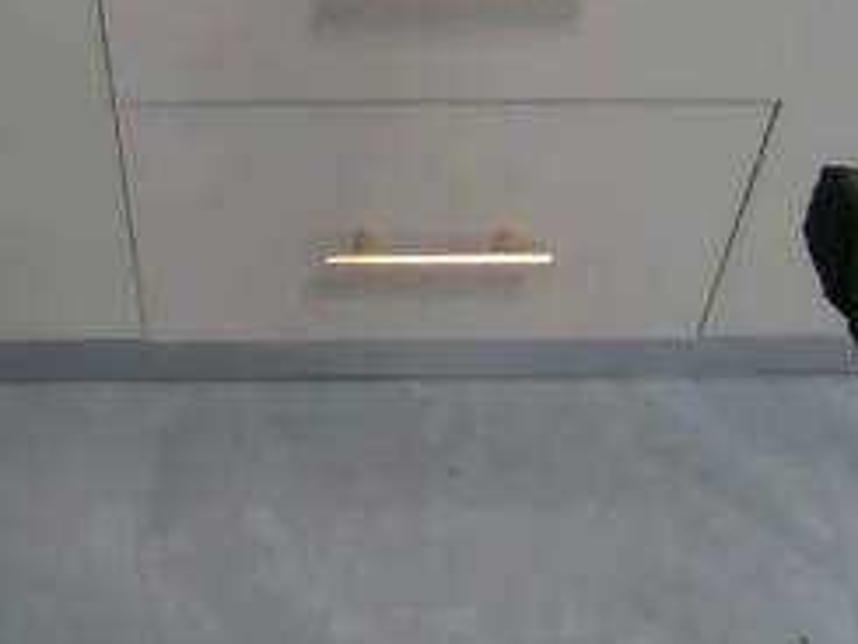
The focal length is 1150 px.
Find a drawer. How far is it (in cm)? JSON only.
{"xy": [607, 183], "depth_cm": 74.0}
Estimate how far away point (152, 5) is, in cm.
63.5
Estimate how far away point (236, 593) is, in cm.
76.5
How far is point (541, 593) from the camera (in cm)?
76.2
